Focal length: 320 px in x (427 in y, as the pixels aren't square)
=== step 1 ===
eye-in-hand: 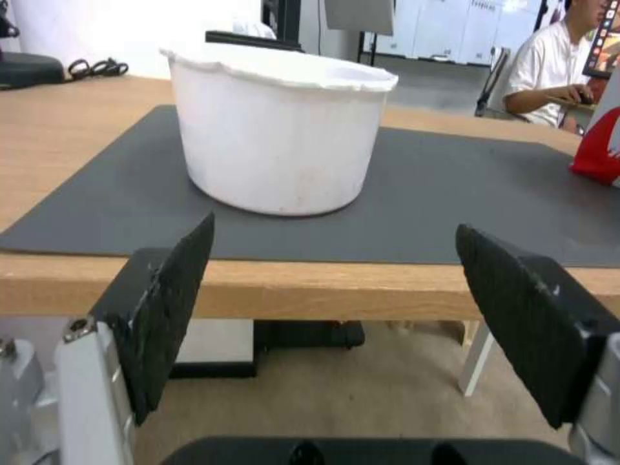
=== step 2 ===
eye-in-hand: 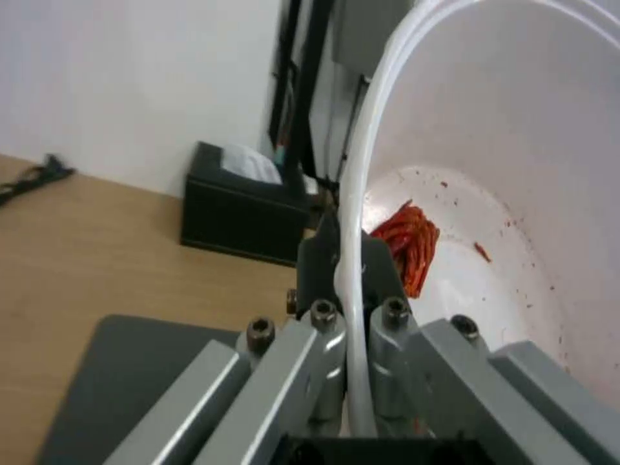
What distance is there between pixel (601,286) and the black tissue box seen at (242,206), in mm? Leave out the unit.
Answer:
430
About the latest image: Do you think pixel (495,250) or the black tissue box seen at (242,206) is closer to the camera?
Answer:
pixel (495,250)
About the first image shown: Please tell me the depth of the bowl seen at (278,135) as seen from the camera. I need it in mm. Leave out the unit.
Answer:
257
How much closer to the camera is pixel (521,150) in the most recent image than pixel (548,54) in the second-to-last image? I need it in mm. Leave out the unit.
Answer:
1602
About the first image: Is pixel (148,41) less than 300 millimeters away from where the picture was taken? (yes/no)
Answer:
No.
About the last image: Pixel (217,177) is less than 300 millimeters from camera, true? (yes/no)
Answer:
No.
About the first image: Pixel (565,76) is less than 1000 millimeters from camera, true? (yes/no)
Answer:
No.
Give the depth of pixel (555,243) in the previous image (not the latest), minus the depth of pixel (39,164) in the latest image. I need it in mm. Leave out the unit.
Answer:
-226
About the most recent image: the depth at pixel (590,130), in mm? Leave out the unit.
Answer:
198
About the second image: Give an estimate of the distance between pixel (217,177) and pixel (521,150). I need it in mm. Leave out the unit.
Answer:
414
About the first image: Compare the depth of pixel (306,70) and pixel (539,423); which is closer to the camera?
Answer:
pixel (306,70)
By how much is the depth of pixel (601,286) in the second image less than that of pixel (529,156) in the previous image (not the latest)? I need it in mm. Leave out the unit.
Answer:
391
